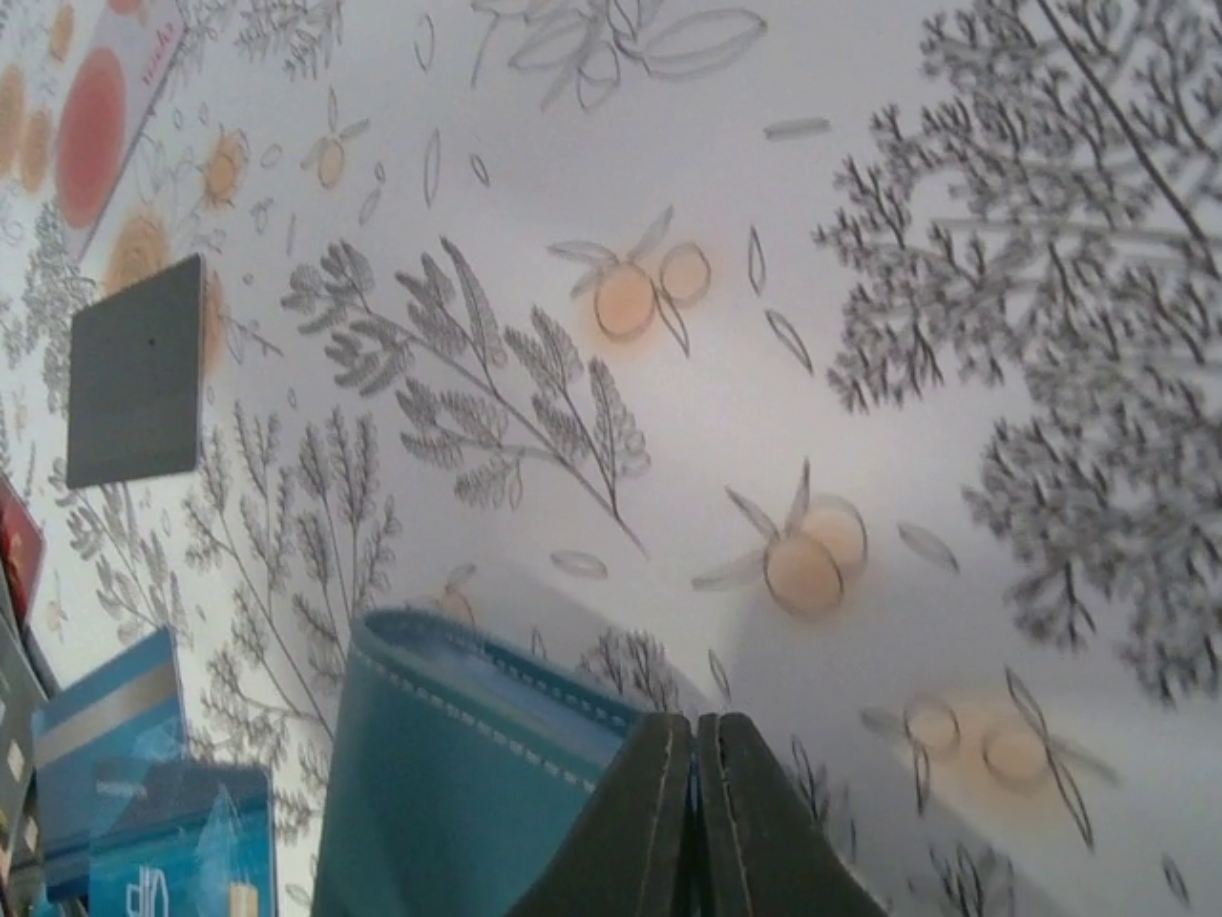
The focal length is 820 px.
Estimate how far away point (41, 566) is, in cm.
25.3
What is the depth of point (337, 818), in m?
0.127
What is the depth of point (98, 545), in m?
0.228
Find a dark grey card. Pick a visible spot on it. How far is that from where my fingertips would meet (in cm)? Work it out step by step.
Where the fingertips would meet: at (705, 757), depth: about 9.5 cm
Dark grey card: at (136, 333), depth: about 21.8 cm
Ahead = object depth - fingertip depth = 21.8 - 9.5 = 12.3 cm
Right of the fingertips: about -15.0 cm
Down from the fingertips: about -6.9 cm
Straight-line distance = sqrt(ahead^2 + right^2 + down^2) = sqrt(12.3^2 + (-15.0)^2 + (-6.9)^2) = 20.6 cm
